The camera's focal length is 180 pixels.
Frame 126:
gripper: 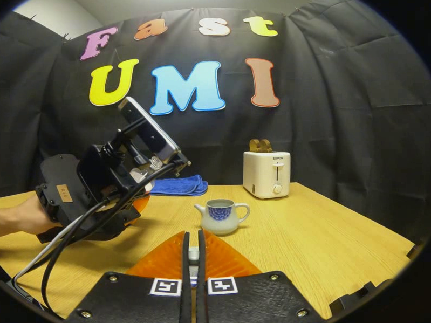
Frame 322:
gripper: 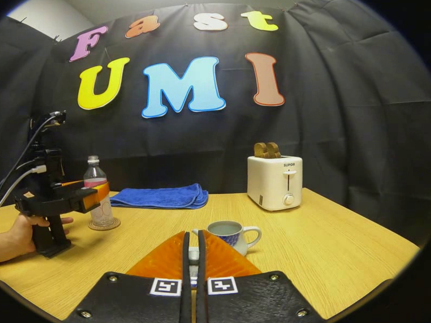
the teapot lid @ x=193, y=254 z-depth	10 centimeters
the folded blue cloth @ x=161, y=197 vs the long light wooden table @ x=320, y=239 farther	the folded blue cloth
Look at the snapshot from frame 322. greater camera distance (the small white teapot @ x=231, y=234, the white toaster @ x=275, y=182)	the white toaster
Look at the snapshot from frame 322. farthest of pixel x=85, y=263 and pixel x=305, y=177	pixel x=305, y=177
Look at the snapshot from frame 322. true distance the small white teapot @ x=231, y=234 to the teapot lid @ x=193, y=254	16 centimeters
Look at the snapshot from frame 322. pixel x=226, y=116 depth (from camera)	67 centimeters
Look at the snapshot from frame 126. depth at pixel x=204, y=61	74 centimeters
